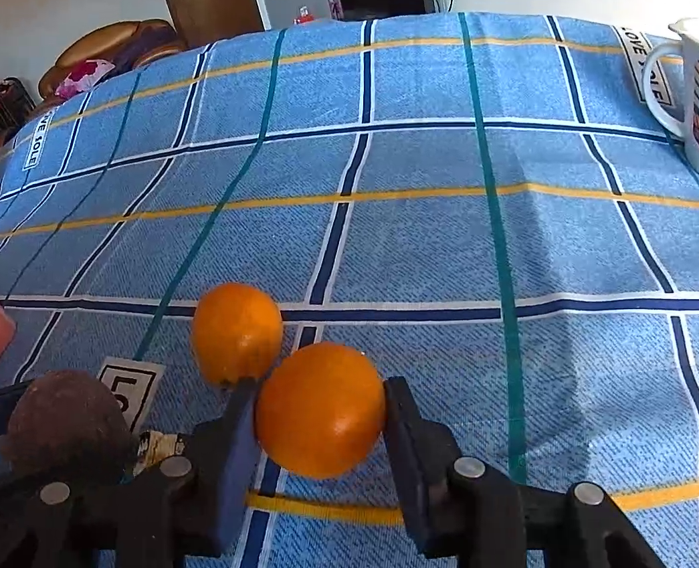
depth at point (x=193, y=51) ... 33.3 cm
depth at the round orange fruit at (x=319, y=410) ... 10.3 cm
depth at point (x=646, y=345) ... 12.8 cm
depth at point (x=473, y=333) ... 14.8 cm
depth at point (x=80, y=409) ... 10.7 cm
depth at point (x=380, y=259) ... 18.5 cm
